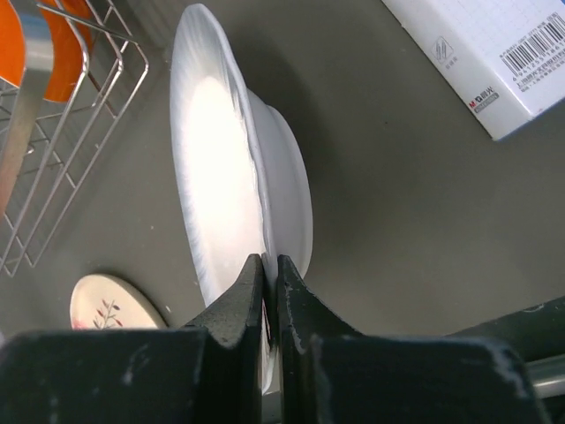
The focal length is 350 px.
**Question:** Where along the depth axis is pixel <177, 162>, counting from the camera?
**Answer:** Approximately 26.0 centimetres.

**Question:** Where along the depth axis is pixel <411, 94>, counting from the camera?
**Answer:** Approximately 19.1 centimetres.

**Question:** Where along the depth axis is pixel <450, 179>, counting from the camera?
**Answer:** Approximately 19.2 centimetres.

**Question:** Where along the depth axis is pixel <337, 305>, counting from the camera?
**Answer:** Approximately 25.2 centimetres.

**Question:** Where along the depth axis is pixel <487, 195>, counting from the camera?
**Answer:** Approximately 18.5 centimetres.

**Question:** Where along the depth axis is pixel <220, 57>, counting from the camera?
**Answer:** Approximately 17.8 centimetres.

